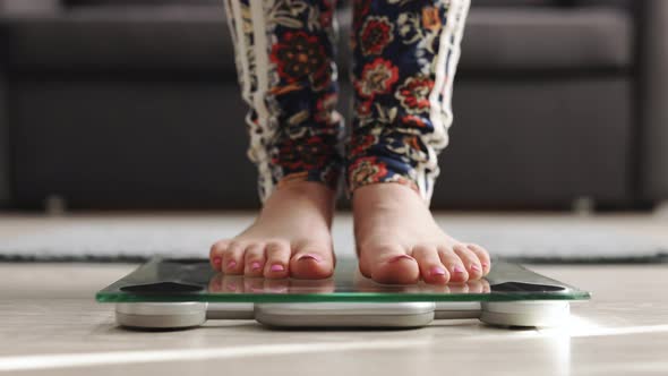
The range from the camera to the glass scale platform at pixel column 331, row 299 is 0.74 metres.
The estimated length of the glass scale platform at pixel column 331, row 299 is 0.30 metres.
From the lens, the silver scale base at pixel column 340, row 314 is about 0.75 metres away.
The estimated length of the silver scale base at pixel column 340, row 314 is 0.28 metres.
